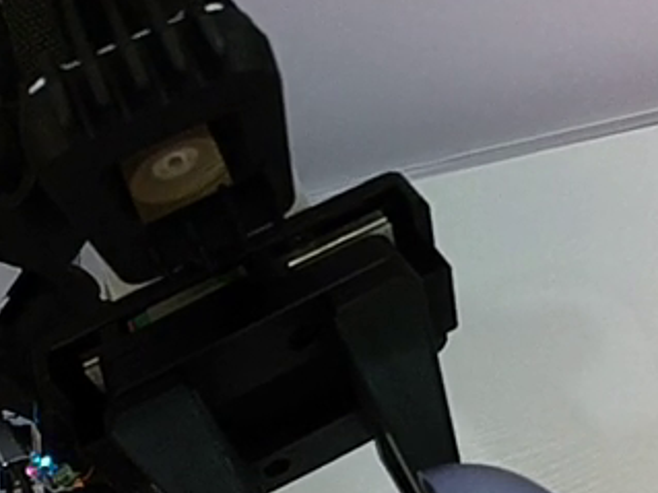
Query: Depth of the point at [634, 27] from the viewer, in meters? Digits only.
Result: 0.650
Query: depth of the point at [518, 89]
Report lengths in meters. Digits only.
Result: 0.672
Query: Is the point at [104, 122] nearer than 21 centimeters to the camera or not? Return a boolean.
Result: true
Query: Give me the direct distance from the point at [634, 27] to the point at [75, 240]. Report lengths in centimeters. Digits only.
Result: 61.0
